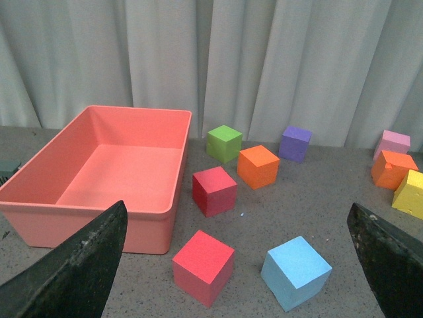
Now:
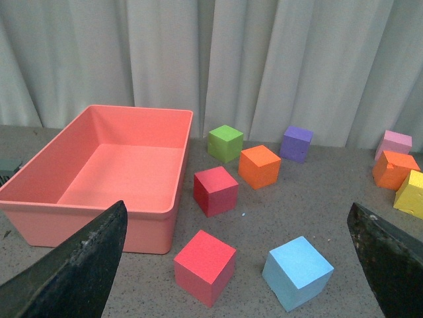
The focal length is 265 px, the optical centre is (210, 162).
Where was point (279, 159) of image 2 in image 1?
[277, 160]
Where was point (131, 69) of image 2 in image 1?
[130, 69]
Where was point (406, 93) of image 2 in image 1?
[404, 93]
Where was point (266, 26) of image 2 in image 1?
[264, 26]
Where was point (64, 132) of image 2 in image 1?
[63, 132]
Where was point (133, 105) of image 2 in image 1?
[132, 105]
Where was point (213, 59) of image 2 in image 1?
[212, 59]
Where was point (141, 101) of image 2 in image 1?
[140, 102]
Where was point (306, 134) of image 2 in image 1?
[304, 134]
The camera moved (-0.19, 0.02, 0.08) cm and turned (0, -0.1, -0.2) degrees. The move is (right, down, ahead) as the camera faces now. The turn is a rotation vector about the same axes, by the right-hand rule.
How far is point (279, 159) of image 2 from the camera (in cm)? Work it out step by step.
Same point in image 1: (277, 160)
Lens distortion: small
Corrected for the turn = (277, 160) rotated by (0, 0.1, 0.2) degrees = (277, 160)
Shift in x = 277 - 279 = -2 px, too small to triangulate
Depth by eye ≈ 53.5 cm
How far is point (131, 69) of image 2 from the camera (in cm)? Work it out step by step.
Same point in image 1: (130, 69)
Lens distortion: small
Corrected for the turn = (130, 69) rotated by (0, 0.1, 0.2) degrees = (131, 69)
Shift in x = 131 - 131 = 0 px, too small to triangulate
Depth by eye ≈ 64.3 cm
